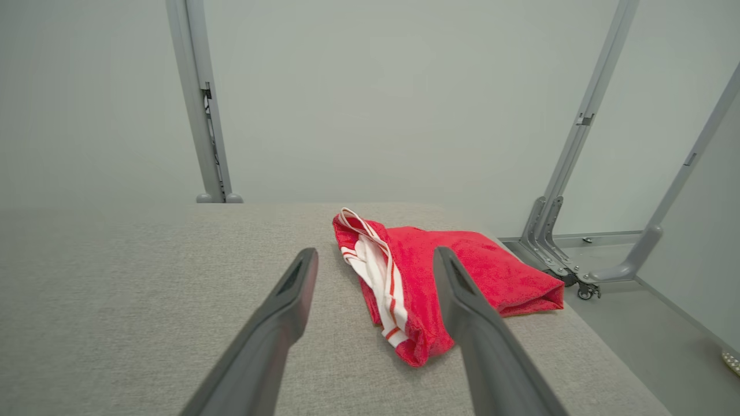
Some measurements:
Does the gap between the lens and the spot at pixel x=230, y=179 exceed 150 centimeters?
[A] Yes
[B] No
B
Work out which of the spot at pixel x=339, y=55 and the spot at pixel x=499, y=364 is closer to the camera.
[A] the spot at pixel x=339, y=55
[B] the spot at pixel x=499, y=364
B
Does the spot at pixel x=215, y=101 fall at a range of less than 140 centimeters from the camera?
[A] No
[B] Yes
B
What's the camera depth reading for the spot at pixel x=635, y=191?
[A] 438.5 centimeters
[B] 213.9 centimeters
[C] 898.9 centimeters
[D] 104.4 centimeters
D
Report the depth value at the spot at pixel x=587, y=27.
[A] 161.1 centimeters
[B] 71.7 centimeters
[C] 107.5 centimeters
B
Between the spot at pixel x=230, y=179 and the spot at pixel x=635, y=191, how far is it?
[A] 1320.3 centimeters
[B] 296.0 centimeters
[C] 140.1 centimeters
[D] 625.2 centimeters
C
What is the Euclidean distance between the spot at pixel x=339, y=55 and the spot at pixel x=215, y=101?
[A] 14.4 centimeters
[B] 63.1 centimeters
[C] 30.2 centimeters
C
